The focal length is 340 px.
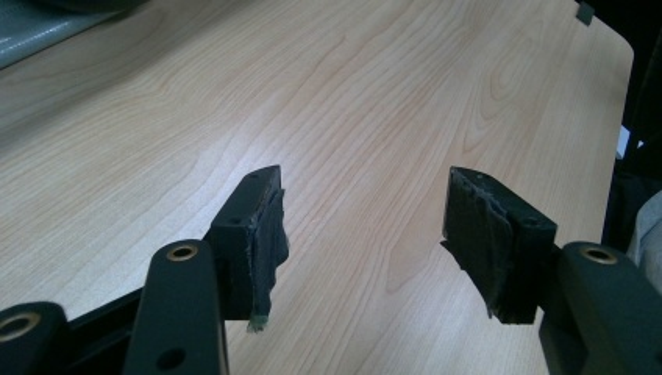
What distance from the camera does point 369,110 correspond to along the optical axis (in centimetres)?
24.4

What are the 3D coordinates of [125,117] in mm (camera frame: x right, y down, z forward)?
(-114, -39, 186)

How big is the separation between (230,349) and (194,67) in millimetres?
166

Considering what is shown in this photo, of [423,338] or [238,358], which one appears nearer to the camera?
[238,358]

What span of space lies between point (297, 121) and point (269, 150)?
1.19 inches

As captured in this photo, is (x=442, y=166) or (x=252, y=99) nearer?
(x=252, y=99)

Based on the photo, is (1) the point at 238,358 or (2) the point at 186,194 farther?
(2) the point at 186,194

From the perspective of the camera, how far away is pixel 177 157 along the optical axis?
0.186m

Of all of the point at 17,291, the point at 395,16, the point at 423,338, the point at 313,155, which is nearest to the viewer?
the point at 17,291

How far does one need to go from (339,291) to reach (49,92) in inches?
7.38

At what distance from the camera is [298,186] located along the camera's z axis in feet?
0.659

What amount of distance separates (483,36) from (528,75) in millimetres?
58

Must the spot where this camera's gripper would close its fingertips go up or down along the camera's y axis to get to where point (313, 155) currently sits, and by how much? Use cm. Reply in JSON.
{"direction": "up", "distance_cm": 2.8}

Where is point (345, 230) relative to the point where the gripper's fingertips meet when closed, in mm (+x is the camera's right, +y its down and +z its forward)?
(-1, 17, 85)

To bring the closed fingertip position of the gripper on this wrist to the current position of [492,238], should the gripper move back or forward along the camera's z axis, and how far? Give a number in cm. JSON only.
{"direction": "back", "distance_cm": 3.3}

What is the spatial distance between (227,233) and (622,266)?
0.078m

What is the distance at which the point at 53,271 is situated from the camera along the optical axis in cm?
14.7

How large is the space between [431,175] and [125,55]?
0.209 meters

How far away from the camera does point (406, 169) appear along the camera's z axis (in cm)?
23.2

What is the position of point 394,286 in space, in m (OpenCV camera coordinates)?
(0.036, 0.056, 0.193)

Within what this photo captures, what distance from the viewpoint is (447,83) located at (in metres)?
0.284

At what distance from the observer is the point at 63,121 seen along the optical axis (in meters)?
0.175

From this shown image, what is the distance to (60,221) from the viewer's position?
0.155m

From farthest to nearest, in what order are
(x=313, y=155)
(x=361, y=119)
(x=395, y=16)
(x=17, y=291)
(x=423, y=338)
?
1. (x=395, y=16)
2. (x=361, y=119)
3. (x=313, y=155)
4. (x=423, y=338)
5. (x=17, y=291)

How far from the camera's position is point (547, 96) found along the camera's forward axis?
0.324m

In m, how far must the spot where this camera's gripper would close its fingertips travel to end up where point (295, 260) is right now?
0.080

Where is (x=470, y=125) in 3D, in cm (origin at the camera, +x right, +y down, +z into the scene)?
(11.2, -5.0, 27.1)
